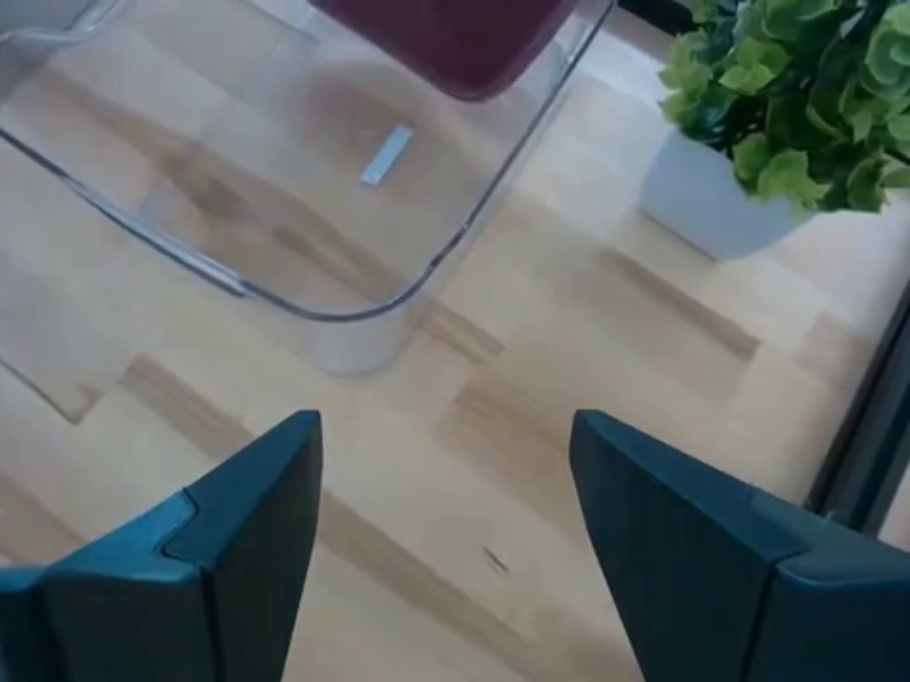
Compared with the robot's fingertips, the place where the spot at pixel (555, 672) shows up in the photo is lower.
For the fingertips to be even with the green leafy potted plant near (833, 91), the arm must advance 13.2 centimeters.
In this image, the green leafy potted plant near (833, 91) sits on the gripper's right.
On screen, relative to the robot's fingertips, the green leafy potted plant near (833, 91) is higher.
